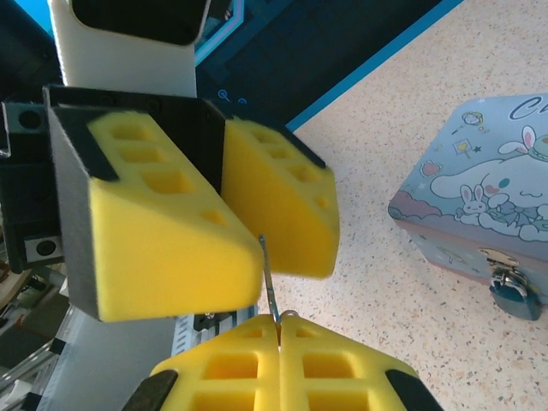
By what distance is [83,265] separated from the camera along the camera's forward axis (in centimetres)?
7.5

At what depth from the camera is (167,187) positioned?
0.261ft

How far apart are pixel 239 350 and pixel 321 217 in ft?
0.131

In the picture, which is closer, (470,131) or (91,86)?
(91,86)

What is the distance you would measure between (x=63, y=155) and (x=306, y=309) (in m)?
0.314

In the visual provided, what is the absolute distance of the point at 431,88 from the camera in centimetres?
45.6

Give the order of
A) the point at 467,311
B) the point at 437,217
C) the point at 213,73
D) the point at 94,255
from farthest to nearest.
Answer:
the point at 213,73 → the point at 467,311 → the point at 437,217 → the point at 94,255

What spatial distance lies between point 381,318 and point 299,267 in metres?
0.227

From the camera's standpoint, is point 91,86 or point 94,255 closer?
point 94,255

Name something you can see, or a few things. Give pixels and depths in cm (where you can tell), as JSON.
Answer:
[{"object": "small padlock", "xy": [514, 292], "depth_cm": 21.5}, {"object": "key", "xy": [267, 277]}, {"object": "light-blue cartoon tin", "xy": [479, 189], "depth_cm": 22.4}]

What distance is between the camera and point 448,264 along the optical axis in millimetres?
271

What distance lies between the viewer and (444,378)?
235 millimetres

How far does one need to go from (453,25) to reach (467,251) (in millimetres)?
459

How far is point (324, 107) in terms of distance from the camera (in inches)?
25.80

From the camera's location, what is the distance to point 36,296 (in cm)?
234.6

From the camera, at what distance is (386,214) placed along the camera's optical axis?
36.7 cm

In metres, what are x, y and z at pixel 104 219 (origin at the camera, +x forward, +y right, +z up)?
(0.066, -0.034, -0.002)

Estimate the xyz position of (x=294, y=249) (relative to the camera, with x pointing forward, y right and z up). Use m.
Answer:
(0.101, 0.006, -0.012)
